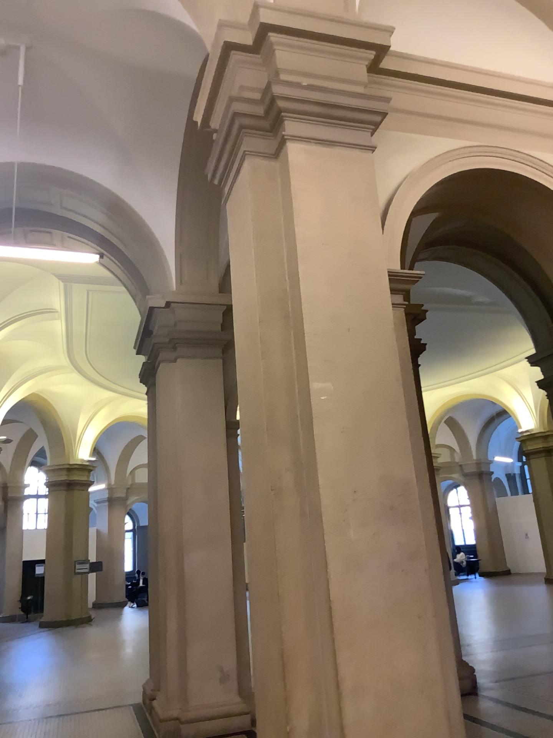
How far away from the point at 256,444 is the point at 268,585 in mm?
757

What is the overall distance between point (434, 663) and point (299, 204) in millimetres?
2416

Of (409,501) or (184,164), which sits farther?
(184,164)

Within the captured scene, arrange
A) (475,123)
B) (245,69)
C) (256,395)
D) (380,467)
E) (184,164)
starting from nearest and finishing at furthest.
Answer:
(380,467), (256,395), (245,69), (475,123), (184,164)

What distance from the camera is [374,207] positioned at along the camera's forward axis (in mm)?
3566

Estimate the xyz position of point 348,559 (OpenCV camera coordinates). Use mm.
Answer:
(340, 920, 2840)

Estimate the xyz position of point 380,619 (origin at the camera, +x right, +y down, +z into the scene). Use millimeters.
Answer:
(483, 1189, 2812)

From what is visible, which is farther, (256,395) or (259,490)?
(256,395)

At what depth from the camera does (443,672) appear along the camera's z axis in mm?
2828

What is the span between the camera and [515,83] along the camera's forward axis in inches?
165

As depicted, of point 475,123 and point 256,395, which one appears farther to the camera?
point 475,123

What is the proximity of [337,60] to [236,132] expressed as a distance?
762 millimetres

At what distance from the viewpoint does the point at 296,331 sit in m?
3.24

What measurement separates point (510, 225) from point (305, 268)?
7.16ft

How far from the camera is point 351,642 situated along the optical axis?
276cm

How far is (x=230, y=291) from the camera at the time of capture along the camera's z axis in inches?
145

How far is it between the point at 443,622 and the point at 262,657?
875 millimetres

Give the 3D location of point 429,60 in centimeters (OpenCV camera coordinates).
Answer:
(102, -199, 404)

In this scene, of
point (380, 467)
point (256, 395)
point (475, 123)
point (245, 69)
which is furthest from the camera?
point (475, 123)

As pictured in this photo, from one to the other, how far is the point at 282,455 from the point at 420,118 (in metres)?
2.51

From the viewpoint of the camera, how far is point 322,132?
3.54 meters

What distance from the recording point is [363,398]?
3107 mm

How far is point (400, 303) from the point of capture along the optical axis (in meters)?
3.52
